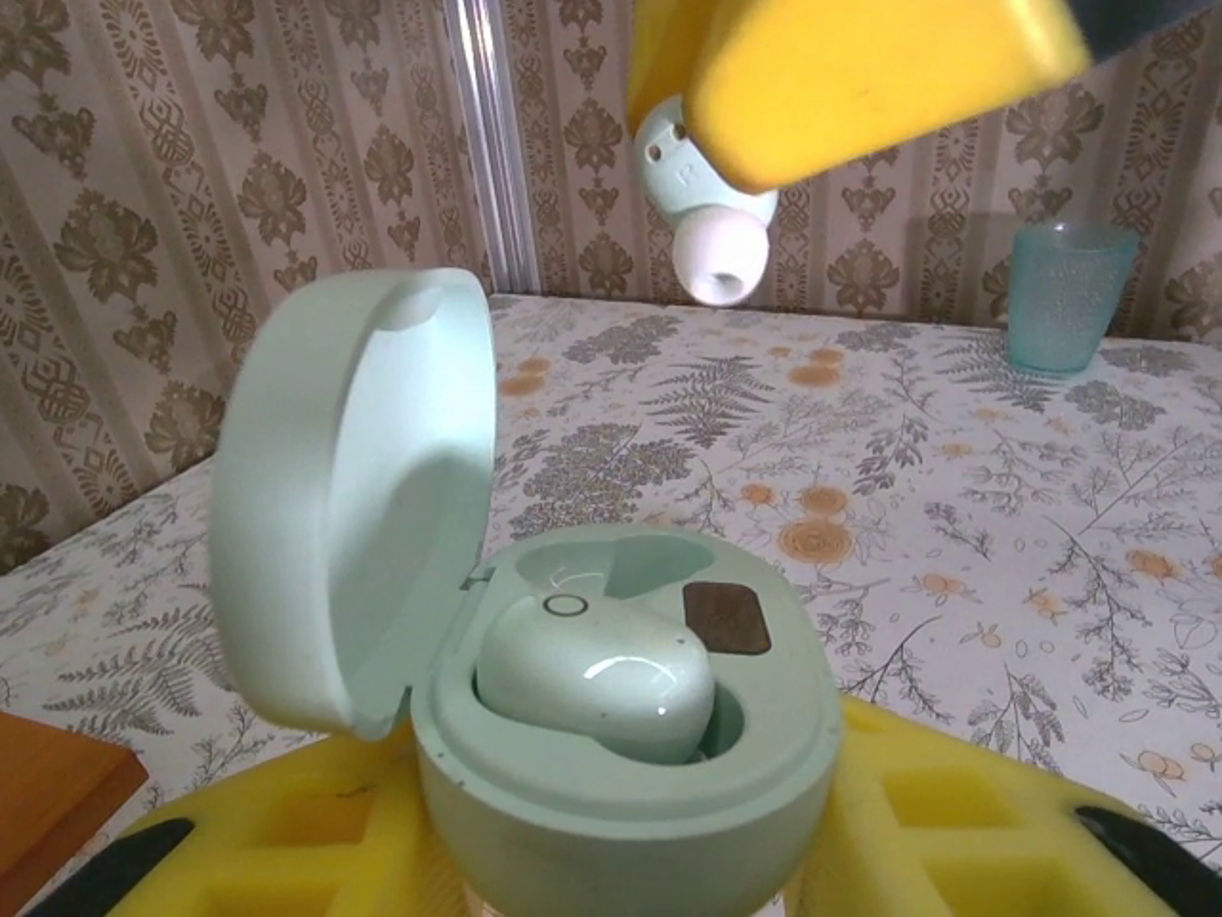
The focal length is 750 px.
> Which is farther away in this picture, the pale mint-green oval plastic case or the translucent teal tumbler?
translucent teal tumbler
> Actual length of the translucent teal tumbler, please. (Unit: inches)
4.3
